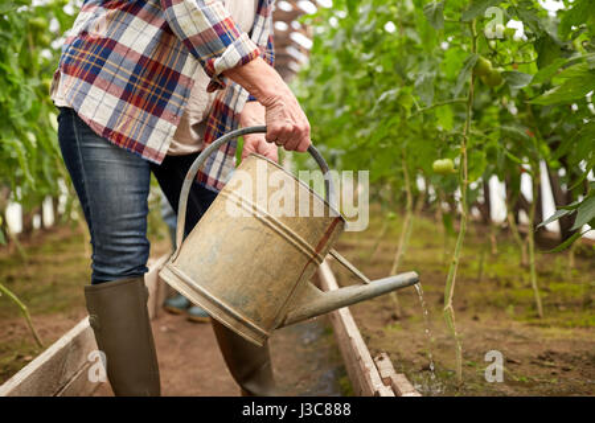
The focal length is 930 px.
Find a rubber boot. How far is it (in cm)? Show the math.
Pixel: (124, 336)
Edges: (111, 282), (140, 395)
Size in pixels = √((140 − 111)² + (395 − 282)²) = 117 px
Physical size ≈ 25.7 cm
Distance = focal length × physical size ÷ size in pixels = 930 × 25.7 ÷ 117 = 204.3 cm
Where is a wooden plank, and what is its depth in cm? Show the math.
Pixel: (353, 345)
Edges: (320, 265), (374, 395)
Size in pixels = √((374 − 320)² + (395 − 265)²) = 141 px
Physical size ≈ 37.3 cm
Distance = focal length × physical size ÷ size in pixels = 930 × 37.3 ÷ 141 = 246.0 cm
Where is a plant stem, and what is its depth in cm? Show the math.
Pixel: (463, 213)
Edges: (458, 380), (474, 20)
Size in pixels = √((474 − 458)² + (380 − 20)²) = 360 px
Physical size ≈ 91.2 cm
Distance = focal length × physical size ÷ size in pixels = 930 × 91.2 ÷ 360 = 235.6 cm
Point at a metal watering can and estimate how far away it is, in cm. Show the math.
Pixel: (263, 253)
Edges: (179, 221), (411, 284)
Size in pixels = √((411 − 179)² + (284 − 221)²) = 240 px
Physical size ≈ 47.9 cm
Distance = focal length × physical size ÷ size in pixels = 930 × 47.9 ÷ 240 = 185.6 cm
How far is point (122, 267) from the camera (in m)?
2.016
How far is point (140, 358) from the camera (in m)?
2.051
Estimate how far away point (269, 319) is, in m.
1.859
